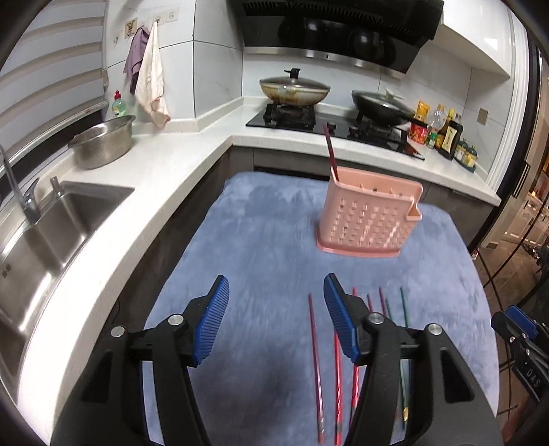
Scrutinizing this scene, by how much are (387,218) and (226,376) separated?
1.137ft

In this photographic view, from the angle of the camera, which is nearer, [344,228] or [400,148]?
[344,228]

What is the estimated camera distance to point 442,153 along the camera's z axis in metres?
0.84

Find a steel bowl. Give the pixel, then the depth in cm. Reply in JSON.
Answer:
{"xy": [103, 141], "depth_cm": 44.7}

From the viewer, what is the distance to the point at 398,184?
1.128 feet

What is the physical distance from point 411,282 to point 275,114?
2.742ft

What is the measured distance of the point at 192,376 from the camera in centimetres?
21.2

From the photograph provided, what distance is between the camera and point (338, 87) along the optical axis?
3.212ft

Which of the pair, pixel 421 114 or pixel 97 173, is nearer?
pixel 97 173

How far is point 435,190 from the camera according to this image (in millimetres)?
685

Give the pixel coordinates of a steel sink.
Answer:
(45,233)

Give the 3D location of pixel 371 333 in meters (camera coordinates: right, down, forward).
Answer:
(0.038, 0.044, 0.068)

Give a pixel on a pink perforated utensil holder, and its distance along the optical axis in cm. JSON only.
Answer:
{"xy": [369, 218], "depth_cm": 32.5}

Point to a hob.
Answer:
(329, 125)

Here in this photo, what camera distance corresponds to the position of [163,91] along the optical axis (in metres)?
0.59

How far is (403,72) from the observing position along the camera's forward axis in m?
0.76

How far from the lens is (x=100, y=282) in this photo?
0.742ft

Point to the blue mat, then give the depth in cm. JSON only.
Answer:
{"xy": [261, 240], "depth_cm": 40.3}

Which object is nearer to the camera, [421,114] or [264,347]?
[264,347]

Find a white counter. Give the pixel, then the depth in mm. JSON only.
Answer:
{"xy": [113, 220], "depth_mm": 325}

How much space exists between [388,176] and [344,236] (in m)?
0.14

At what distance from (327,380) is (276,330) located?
10.7 cm

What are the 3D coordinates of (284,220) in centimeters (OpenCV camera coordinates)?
(2.0, -0.4, 45.0)
